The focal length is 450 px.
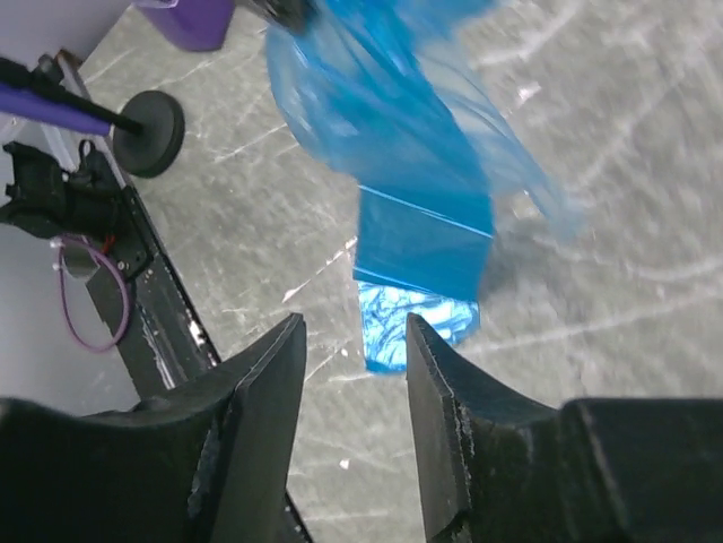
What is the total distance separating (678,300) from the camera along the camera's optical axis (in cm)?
33.8

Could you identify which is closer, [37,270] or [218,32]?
[218,32]

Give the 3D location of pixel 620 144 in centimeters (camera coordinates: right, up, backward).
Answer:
(20.8, 10.3, -36.5)

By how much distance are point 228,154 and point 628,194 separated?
0.421 meters

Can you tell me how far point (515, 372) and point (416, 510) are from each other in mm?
155

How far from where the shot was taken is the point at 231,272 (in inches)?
19.96

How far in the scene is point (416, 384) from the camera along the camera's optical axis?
0.387ft

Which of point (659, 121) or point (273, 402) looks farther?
point (659, 121)

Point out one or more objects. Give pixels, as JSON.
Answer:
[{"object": "bag", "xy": [394, 147]}]

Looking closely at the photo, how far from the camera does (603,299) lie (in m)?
0.358

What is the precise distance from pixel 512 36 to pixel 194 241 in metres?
0.408

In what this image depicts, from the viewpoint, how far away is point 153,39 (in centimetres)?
60.1

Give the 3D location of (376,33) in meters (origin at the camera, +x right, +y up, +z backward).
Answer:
(0.003, 0.086, -0.161)

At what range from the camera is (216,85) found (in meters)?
0.547

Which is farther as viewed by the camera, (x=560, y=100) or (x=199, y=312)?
(x=199, y=312)

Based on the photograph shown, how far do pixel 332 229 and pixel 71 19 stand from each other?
1.783 ft

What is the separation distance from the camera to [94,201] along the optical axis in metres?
0.543

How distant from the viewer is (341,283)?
0.450 meters
